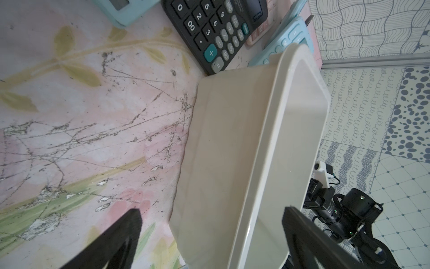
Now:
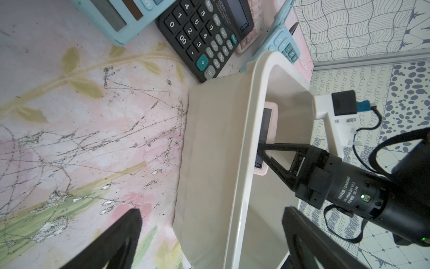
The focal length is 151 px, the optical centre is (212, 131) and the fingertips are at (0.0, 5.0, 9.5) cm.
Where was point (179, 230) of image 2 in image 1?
[176, 226]
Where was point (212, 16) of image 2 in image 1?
[224, 1]
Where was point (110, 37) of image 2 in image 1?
[110, 17]
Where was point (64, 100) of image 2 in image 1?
[56, 87]
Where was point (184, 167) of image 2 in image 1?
[187, 163]
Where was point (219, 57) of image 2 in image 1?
[229, 48]
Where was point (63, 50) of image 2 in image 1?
[56, 28]
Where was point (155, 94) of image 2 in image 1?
[158, 85]
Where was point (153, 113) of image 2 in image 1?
[156, 106]
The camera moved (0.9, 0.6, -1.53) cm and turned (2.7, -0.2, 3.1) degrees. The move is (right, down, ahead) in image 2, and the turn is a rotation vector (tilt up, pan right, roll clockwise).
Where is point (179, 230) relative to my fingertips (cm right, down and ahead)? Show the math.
Match in image 1: (176, 226)
Lens distortion: small
Corrected for the turn = (176, 226) rotated by (-2.7, 0.2, -3.1) degrees = (181, 238)
Parallax in y = 238 - 230 = 8 px, too small to triangulate
Depth by eye ≈ 24.6 cm
Right of the camera ≈ -5.3 cm
Down from the camera ≈ 15.1 cm
Offset = (right, down, depth) - fingertips = (-5.3, 15.1, 24.6) - (0.0, 5.0, 9.5) = (-5.3, 10.1, 15.1) cm
Between the fingers? no
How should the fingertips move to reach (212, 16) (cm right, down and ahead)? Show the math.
Match in image 1: (224, 1)
Lens distortion: small
Corrected for the turn = (224, 1) rotated by (-2.7, 0.2, -3.1) degrees = (217, 12)
Parallax in x = 217 - 212 = 5 px, too small to triangulate
Depth by eye ≈ 23.6 cm
Right of the camera ≈ 0.0 cm
Down from the camera ≈ -16.8 cm
Offset = (right, down, depth) - fingertips = (0.0, -16.8, 23.6) - (0.0, 5.0, 9.5) = (0.0, -21.8, 14.1) cm
Between the fingers? no
